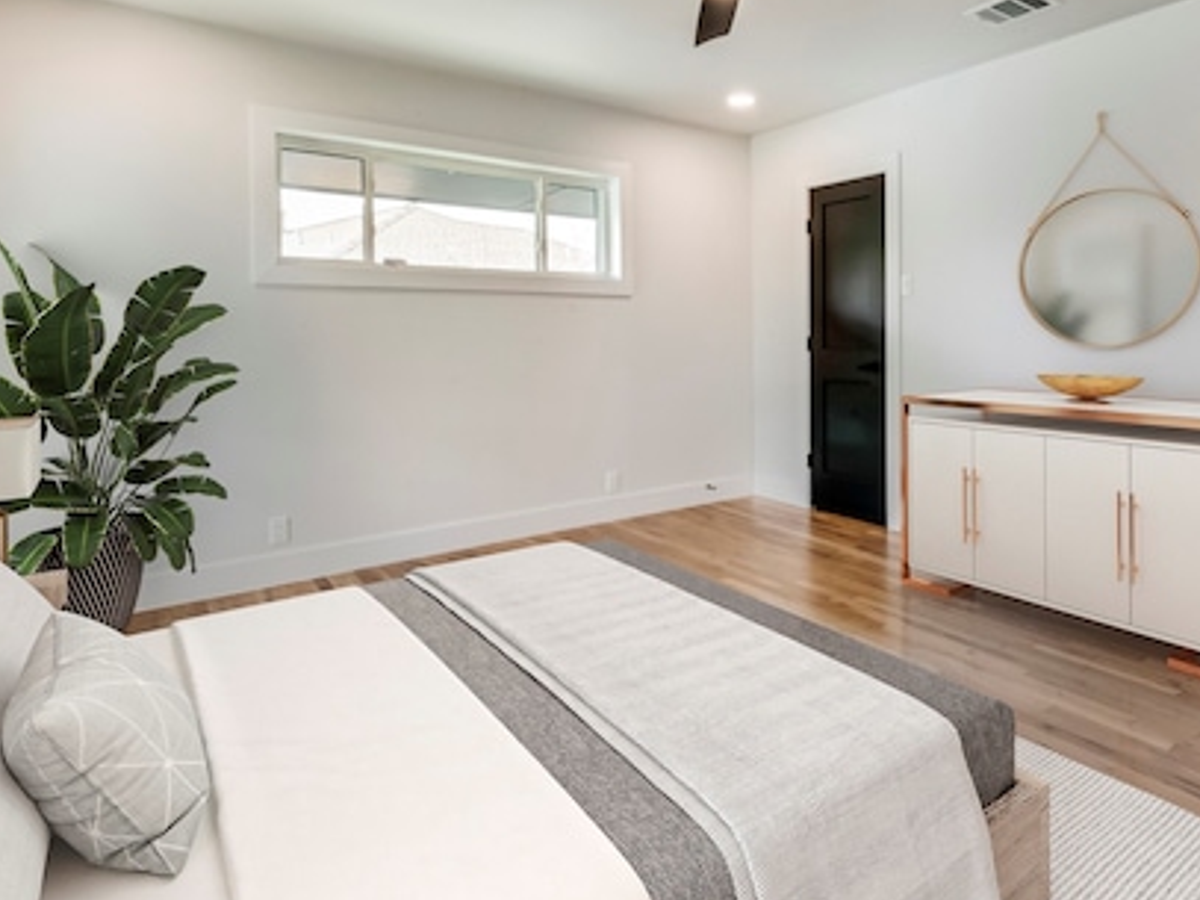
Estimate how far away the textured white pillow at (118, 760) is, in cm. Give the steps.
Opposite edges: (101, 623), (101, 867)
Actual size ≈ 32.2 cm
Size in the image = 867 - 623 = 244 px
Focal length ≈ 790 px
Distance from the camera = focal length × actual size / size in the image = 790 × 32.2 / 244 = 104.3 cm
